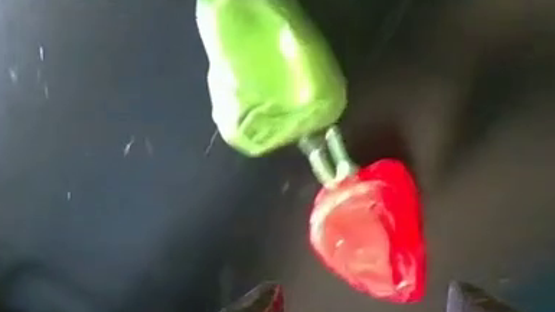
the red pepper, width
Options: 14 mm | 114 mm | 56 mm | 28 mm
28 mm

What distance is the red pepper from the camera at?
Options: 221 mm | 446 mm | 109 mm
109 mm

